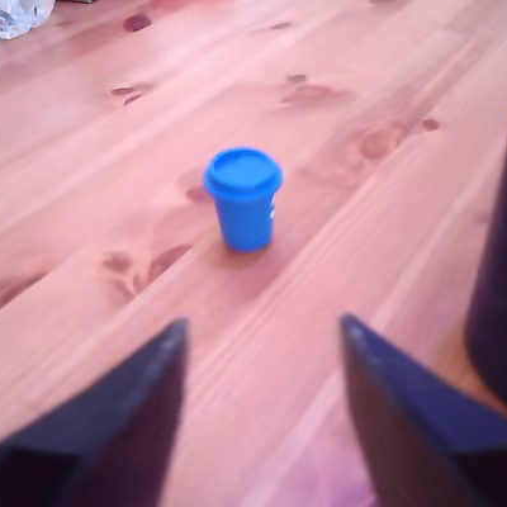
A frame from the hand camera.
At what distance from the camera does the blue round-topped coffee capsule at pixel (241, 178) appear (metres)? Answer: Approx. 0.256 m.
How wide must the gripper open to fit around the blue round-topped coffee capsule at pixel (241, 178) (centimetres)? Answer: Approx. 3.0 cm.
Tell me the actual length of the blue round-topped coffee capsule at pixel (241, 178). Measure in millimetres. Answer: Approx. 48 mm.
